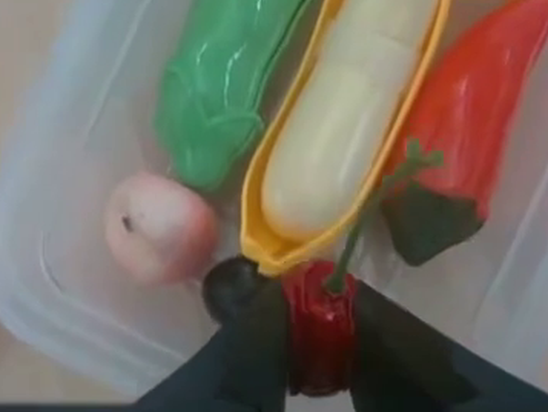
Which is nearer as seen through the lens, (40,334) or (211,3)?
(211,3)

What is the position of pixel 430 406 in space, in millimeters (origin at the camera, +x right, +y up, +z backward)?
(19, -25, -62)

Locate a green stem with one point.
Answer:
(375, 206)

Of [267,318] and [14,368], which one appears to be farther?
[14,368]

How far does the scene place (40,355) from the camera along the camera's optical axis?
159 millimetres

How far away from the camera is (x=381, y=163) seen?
0.451ft

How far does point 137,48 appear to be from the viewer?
170 millimetres

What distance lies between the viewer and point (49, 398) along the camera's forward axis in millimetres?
158

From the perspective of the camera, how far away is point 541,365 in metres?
0.16

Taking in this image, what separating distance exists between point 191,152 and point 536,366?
0.426 ft

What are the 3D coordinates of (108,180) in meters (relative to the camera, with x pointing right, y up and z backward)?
(-0.056, 0.008, -0.165)

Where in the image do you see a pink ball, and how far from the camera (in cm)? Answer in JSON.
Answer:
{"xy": [161, 229], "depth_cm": 13.1}

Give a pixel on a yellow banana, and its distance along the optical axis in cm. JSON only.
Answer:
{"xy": [358, 100], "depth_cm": 13.7}

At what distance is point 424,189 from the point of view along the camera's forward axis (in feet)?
0.46

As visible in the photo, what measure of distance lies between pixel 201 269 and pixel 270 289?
0.06m

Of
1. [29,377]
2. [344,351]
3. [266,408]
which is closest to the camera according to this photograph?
[266,408]

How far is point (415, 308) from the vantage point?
16.3cm

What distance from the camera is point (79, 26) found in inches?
6.68

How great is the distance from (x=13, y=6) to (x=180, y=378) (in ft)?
0.53

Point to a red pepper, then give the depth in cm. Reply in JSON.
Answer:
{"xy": [475, 100], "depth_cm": 14.3}

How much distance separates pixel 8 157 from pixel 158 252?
0.07 meters
